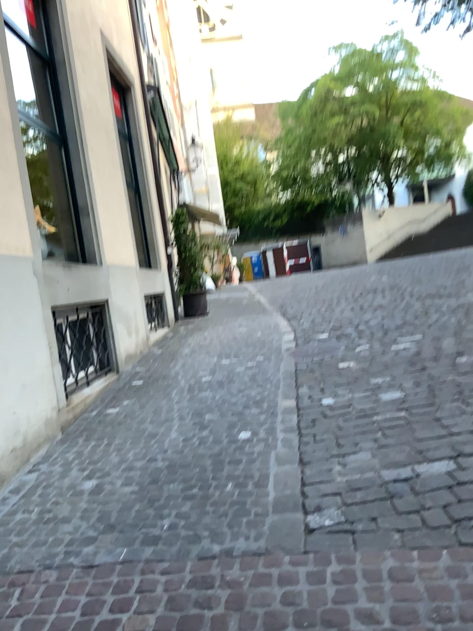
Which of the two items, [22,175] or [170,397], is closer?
[22,175]

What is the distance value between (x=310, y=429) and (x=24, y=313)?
2.19 metres

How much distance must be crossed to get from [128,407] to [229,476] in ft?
6.28

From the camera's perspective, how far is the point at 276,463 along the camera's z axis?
305 centimetres

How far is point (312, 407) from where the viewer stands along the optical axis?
3930mm

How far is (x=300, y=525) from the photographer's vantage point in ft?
7.80

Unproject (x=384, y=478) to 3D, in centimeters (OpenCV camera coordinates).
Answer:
(76, 87, 267)

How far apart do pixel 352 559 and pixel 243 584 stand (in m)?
0.44

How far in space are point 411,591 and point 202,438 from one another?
1963 mm

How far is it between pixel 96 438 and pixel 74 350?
43.2 inches

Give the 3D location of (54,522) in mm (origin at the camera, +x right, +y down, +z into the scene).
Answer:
(-946, 1117, 2730)

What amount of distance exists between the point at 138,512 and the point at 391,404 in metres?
1.94

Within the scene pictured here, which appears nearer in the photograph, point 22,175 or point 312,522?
point 312,522

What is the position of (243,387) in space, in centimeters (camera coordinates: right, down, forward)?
(8, 71, 472)

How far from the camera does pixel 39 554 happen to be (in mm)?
2447

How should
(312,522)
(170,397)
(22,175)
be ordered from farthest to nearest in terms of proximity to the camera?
(170,397) > (22,175) > (312,522)

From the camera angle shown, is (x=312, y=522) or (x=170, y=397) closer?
(x=312, y=522)

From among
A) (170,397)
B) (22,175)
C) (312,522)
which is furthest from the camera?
(170,397)

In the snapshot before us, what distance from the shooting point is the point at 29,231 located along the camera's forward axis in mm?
3979

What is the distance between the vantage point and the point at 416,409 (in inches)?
139

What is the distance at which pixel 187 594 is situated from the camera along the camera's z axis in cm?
202

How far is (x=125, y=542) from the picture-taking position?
96.2 inches

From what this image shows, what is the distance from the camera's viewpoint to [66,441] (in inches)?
156
